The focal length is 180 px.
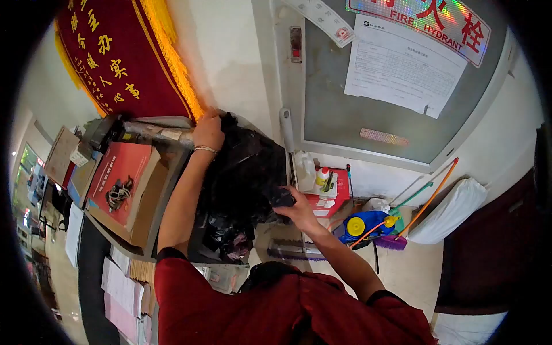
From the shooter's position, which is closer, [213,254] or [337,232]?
[213,254]

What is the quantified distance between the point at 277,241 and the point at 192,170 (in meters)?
1.086

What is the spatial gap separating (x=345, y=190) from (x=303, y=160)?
327mm

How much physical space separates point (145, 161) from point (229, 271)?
38.98 inches

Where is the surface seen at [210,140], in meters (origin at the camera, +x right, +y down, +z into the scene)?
(-0.145, -0.060, 0.354)

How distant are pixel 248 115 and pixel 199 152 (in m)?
0.148

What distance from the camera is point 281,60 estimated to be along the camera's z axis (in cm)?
35.2

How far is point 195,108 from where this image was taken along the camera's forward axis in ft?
1.213

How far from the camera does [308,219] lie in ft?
1.225

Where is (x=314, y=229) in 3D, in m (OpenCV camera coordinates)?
(0.078, 0.135, 0.368)

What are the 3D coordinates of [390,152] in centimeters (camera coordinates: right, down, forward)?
(37.4, -5.3, 50.6)

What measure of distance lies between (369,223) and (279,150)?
887mm

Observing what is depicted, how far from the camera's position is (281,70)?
0.375 metres

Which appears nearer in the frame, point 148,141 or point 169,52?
point 169,52

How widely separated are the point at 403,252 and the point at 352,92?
1.490 metres

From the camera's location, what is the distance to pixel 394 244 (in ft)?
3.808

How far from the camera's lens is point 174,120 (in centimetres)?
43.1

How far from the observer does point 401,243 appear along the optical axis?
1.131 metres

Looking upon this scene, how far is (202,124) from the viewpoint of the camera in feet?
1.203

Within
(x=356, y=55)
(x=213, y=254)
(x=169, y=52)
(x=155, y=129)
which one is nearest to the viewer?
(x=169, y=52)

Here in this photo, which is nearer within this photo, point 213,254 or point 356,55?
point 356,55

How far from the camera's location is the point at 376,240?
1.221 meters

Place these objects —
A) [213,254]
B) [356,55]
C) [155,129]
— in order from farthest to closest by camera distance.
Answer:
[213,254]
[155,129]
[356,55]
